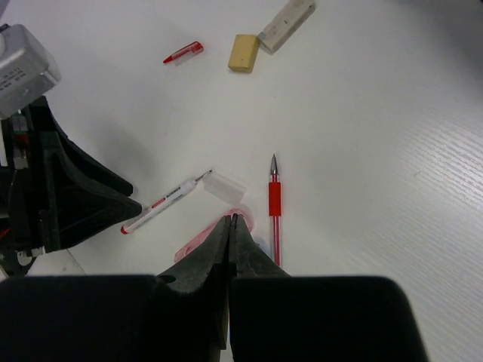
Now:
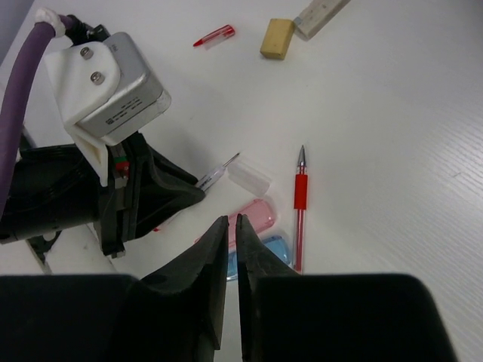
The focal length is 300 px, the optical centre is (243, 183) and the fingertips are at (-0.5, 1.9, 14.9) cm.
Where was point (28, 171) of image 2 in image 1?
out of view
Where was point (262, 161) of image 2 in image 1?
[235, 171]
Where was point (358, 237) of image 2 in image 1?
[332, 239]
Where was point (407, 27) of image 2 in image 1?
[361, 38]
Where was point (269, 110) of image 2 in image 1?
[240, 122]
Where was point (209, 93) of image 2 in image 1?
[181, 108]
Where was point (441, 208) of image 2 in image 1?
[406, 206]
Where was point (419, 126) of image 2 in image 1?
[380, 130]
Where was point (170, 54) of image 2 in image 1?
[141, 71]
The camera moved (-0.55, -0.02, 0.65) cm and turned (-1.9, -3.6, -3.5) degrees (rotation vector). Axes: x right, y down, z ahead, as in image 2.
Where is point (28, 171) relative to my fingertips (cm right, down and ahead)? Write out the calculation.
Match in image 1: out of view, so can't triangulate
Depth by eye ≈ 17.3 cm
Right of the camera ≈ -12.6 cm
Down from the camera ≈ -0.7 cm
From the fingertips = (right, down, depth) - fingertips = (-12.6, -0.7, 17.3) - (-0.5, 1.9, 14.9) = (-12.1, -2.6, 2.4) cm
If I closed now, would that point be between the fingertips? no
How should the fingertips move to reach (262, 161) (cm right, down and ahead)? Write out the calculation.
Match in image 1: (235, 171)
Lens distortion: small
With the camera's turn undone = (235, 171) rotated by (1.9, 3.6, 3.5) degrees = (255, 161)
Disparity in x = 255 - 262 = -7 px, too small to triangulate
Depth by eye ≈ 27.2 cm
Right of the camera = (x - centre x) * depth / focal length = (262 - 243) * 27.2 / 300 = 1.7 cm
Down from the camera = (y - centre y) * depth / focal length = (161 - 183) * 27.2 / 300 = -2.0 cm
From the fingertips = (right, down, depth) - fingertips = (1.7, -2.0, 27.2) - (-0.5, 1.9, 14.9) = (2.2, -3.9, 12.3) cm
If I closed now, would that point be between the fingertips? no
